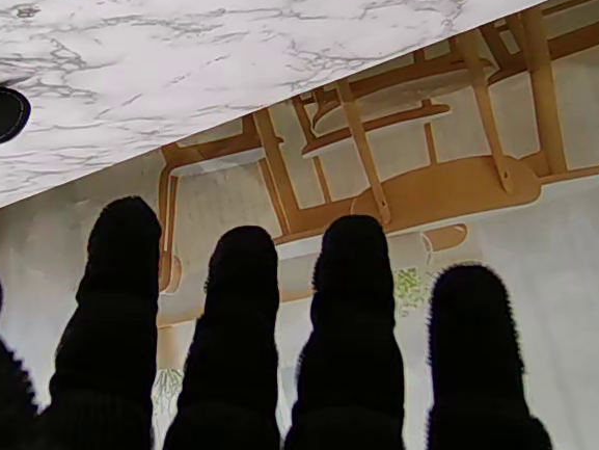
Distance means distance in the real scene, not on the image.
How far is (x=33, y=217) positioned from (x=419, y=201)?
509 millimetres

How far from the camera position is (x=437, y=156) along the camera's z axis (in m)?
0.606

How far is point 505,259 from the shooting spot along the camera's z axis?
58.3 cm

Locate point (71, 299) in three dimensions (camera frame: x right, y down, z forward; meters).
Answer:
(-0.299, 0.098, 0.713)

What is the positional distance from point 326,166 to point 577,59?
260 mm

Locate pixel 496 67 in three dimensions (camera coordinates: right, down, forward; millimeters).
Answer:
(193, -158, 592)

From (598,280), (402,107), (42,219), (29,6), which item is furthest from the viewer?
(42,219)

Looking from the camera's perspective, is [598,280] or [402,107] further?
[402,107]

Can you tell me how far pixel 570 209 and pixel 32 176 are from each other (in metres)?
0.513

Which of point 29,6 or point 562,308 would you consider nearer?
point 29,6

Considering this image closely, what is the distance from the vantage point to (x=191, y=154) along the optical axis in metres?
0.673

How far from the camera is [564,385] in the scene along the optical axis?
562 mm

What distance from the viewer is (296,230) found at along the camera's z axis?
633 millimetres

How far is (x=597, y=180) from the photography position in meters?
0.572

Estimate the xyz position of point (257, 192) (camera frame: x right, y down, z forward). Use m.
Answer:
(-0.050, -0.037, 0.653)

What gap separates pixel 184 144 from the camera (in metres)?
0.673

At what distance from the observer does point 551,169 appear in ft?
1.903

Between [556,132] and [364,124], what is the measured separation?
18.0 cm

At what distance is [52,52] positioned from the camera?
0.264 meters

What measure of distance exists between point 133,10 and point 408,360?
45.2 cm

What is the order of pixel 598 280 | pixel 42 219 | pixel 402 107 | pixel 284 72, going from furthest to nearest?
pixel 42 219
pixel 402 107
pixel 598 280
pixel 284 72

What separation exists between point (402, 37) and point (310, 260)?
0.966 feet

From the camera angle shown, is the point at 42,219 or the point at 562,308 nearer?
the point at 562,308
